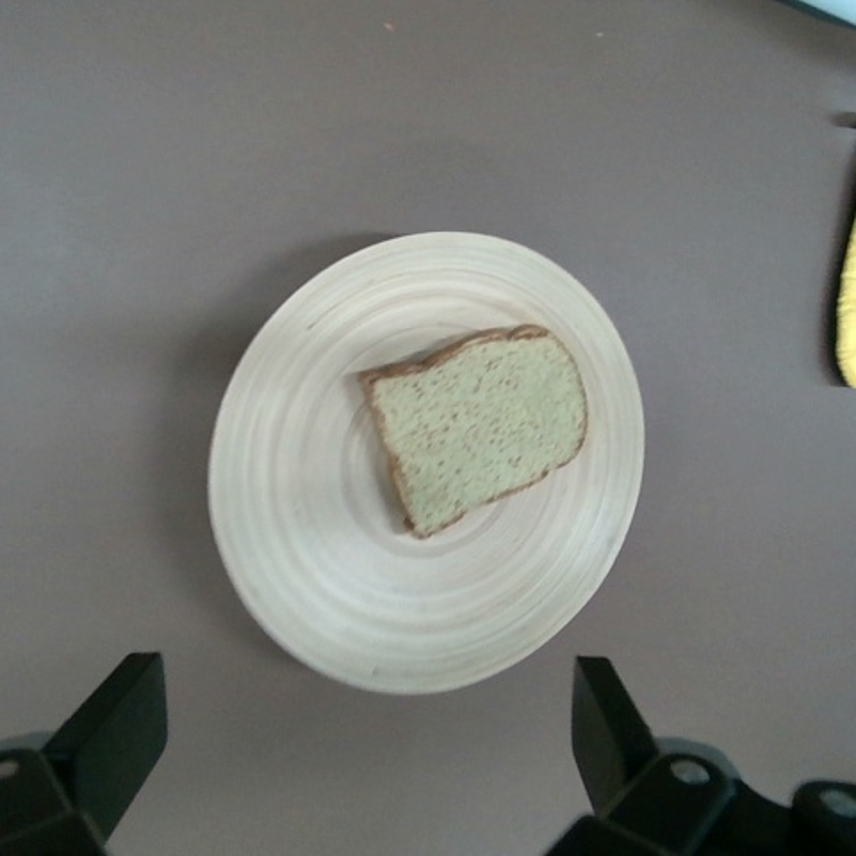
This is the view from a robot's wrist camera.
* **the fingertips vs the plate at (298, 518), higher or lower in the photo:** Lower.
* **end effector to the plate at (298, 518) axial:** 10.7 inches.
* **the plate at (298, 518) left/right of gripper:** Left.
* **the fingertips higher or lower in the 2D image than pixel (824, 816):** Higher.
